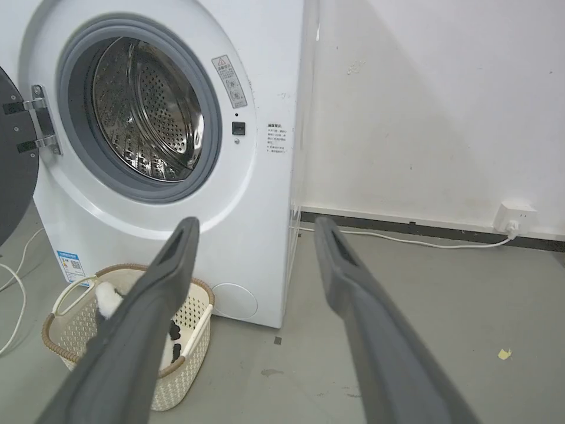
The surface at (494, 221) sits 1.05 meters from the camera.
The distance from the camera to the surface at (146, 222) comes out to 0.61 meters.
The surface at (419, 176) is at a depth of 1.01 meters.
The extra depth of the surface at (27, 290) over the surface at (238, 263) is 0.15 meters.
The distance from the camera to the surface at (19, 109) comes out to 0.48 meters.
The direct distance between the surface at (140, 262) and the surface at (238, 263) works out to 0.24 meters.
